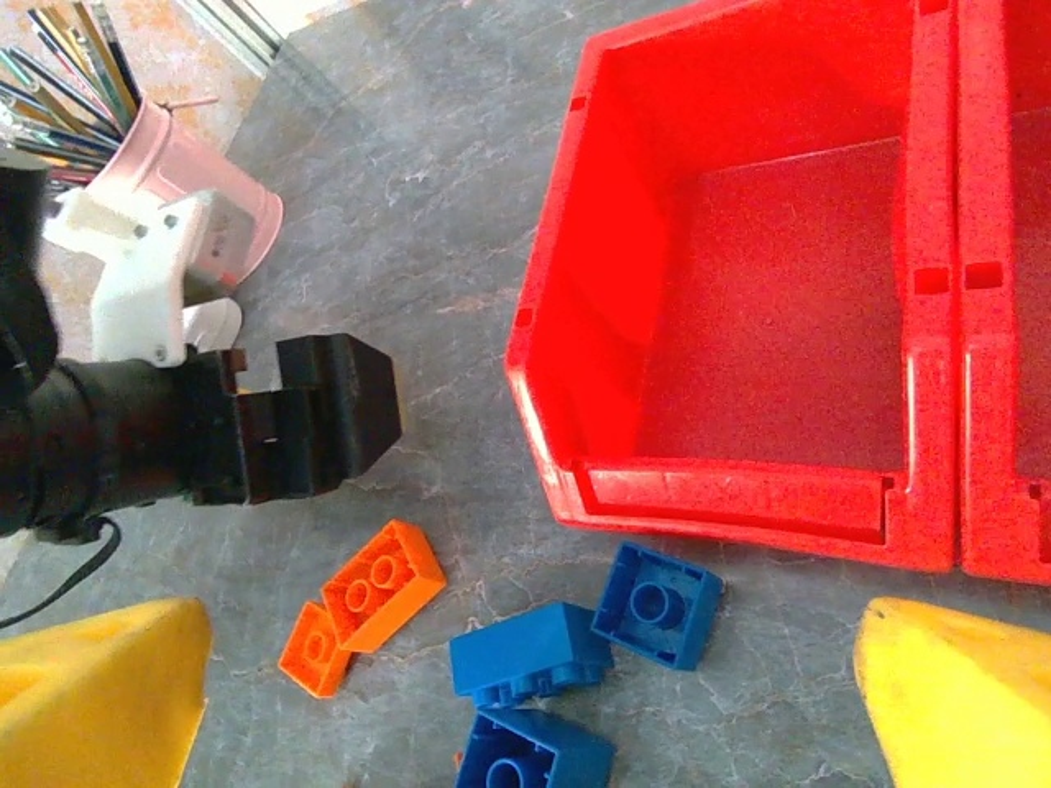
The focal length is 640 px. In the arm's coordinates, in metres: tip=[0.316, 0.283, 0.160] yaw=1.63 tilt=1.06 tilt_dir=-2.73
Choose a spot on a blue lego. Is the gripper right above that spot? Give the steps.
Blue lego: pixel (659, 606)
Spot straight below the gripper: (776, 689)
Gap right in the image ≈ -0.029 m
Gap up in the image ≈ 0.025 m
Image right, in the arm's axes = (cos(yaw), sin(yaw)) = (cos(1.63), sin(1.63)) = (-0.059, 0.998)
Image up, in the arm's axes = (-sin(yaw), cos(yaw)) = (-0.998, -0.059)
Move = gap right × image right + gap up × image up = -0.029 × (-0.059, 0.998) + 0.025 × (-0.998, -0.059) = (-0.023, -0.030) m
New position = tip + move = (0.316, 0.283) + (-0.023, -0.030) = (0.293, 0.253) m
Distance to move = √((-0.023)² + (-0.030)²) = 0.038 m
Lined up (within 0.02 m)? 0.038 ≥ 0.02, so no
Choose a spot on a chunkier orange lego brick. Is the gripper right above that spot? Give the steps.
Chunkier orange lego brick: pixel (391, 578)
Spot straight below the gripper: (776, 689)
Gap right in the image ≈ -0.142 m
Gap up in the image ≈ 0.047 m
Image right, in the arm's axes = (cos(yaw), sin(yaw)) = (cos(1.63), sin(1.63)) = (-0.059, 0.998)
Image up, in the arm's axes = (-sin(yaw), cos(yaw)) = (-0.998, -0.059)
Move = gap right × image right + gap up × image up = -0.142 × (-0.059, 0.998) + 0.047 × (-0.998, -0.059) = (-0.039, -0.144) m
New position = tip + move = (0.316, 0.283) + (-0.039, -0.144) = (0.277, 0.139) m
Distance to move = √((-0.039)² + (-0.144)²) = 0.149 m
Lined up (within 0.02 m)? 0.149 ≥ 0.02, so no
